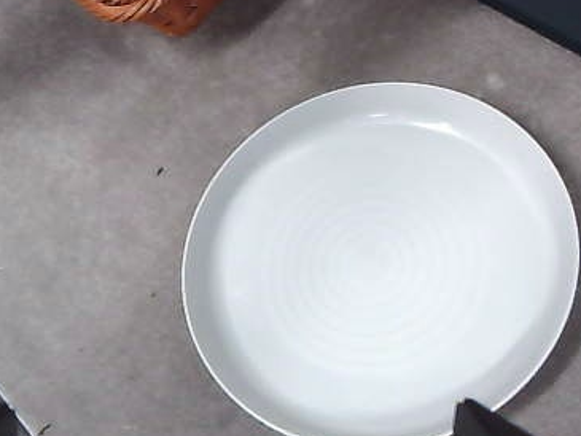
depth of the spot at pixel column 564, row 153: 0.35 metres
nearer of the spot at pixel column 107, row 155 and the spot at pixel column 50, row 395: The spot at pixel column 50, row 395
the spot at pixel column 435, row 419/the spot at pixel column 344, row 27 closer to camera: The spot at pixel column 435, row 419
camera-to-spot at pixel column 191, row 169 distance: 0.41 metres
the spot at pixel column 269, row 21 z distance from camera: 0.44 metres
distance from the spot at pixel column 564, row 153 to the spot at pixel column 191, row 169: 0.19 metres
